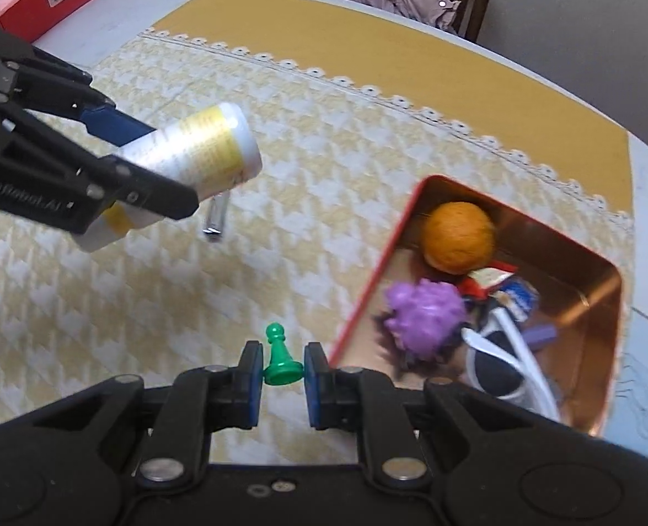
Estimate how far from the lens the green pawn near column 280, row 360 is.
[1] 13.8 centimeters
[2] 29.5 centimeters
[1]
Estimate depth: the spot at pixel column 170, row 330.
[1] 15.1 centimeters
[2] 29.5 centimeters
[2]
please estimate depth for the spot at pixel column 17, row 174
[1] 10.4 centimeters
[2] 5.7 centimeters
[1]
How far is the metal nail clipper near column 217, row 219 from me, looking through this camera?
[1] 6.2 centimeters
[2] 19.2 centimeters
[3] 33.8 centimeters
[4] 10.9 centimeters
[3]
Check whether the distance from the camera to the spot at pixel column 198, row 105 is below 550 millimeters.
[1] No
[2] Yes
[2]
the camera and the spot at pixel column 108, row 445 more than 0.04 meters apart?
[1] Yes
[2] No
[1]
